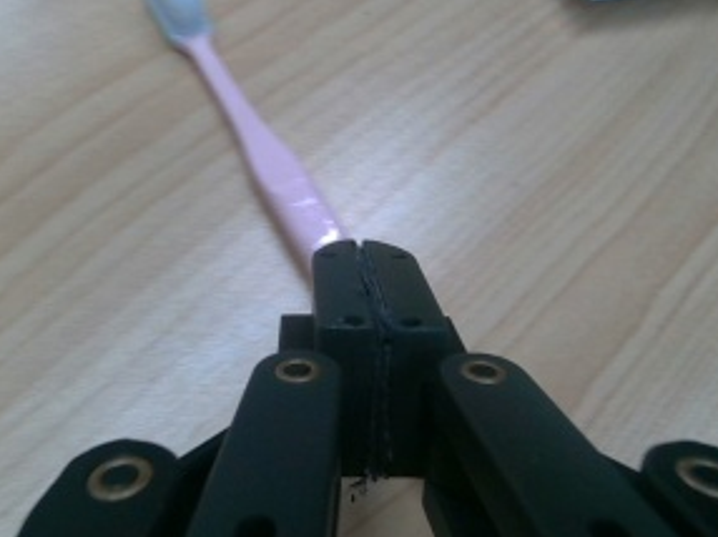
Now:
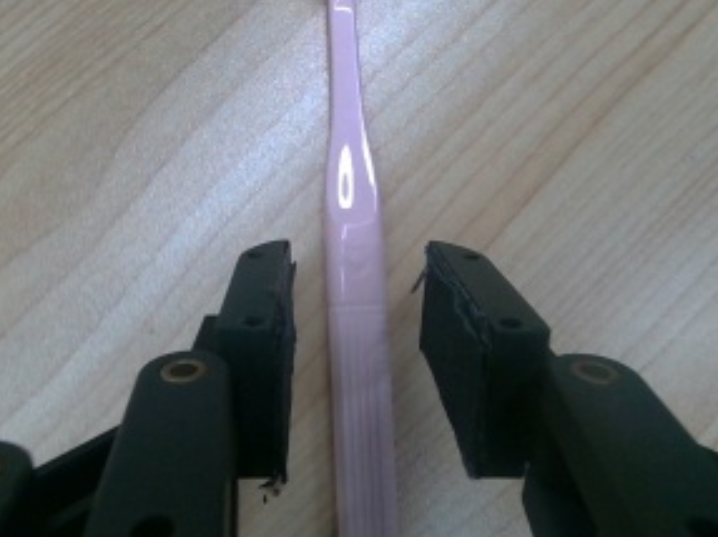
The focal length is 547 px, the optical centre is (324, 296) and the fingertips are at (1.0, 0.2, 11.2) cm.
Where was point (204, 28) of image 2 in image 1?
[99, 77]
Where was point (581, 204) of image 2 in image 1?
[421, 216]
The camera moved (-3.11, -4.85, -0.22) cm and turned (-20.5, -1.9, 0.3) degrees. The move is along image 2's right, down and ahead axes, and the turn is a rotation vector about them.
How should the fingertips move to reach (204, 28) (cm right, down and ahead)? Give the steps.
Same point in image 1: (99, 77)
Lens distortion: small
With the camera's turn undone = (99, 77) rotated by (20.5, 1.9, -0.3) degrees = (65, -194)
Shift in y = -194 - 28 = -222 px
Pixels from centre = -194 - 296 = -490 px
Depth = (focal length · move down - pixels from centre · move ahead) / shift = (547 · (-4.85) - (-490) · (-0.22)) / (-222) = (-2652.95 - 107.8) / (-222) = -2760.75 / (-222) = 12.4 cm
Right of the camera = (x - centre x) · depth / focal length = (204 - 324) · 12.4 / 547 = -2.7 cm
Down from the camera = (y - centre y) · depth / focal length = (28 - 296) · 12.4 / 547 = -6.1 cm
Offset = (right, down, depth) - fingertips = (-2.7, -6.1, 12.4) - (1.0, 0.2, 11.2) = (-3.7, -6.3, 1.2) cm
Between the fingers? no
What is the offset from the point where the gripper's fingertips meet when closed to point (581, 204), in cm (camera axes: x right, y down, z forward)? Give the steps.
Same point in image 1: (421, 216)
Lens distortion: small
With the camera's turn undone = (421, 216) rotated by (20.5, 1.9, -0.3) degrees = (453, -7)
Shift in y = -7 - 204 = -211 px
Pixels from centre = -7 - 296 = -303 px
Depth = (focal length · move down - pixels from centre · move ahead) / shift = (547 · (-4.85) - (-303) · (-0.22)) / (-211) = (-2652.95 - 66.66) / (-211) = -2719.61 / (-211) = 12.9 cm
Right of the camera = (x - centre x) · depth / focal length = (581 - 324) · 12.9 / 547 = 6.1 cm
Down from the camera = (y - centre y) · depth / focal length = (204 - 296) · 12.9 / 547 = -2.2 cm
Offset = (right, down, depth) - fingertips = (6.1, -2.2, 12.9) - (1.0, 0.2, 11.2) = (5.1, -2.4, 1.7) cm
Between the fingers? no
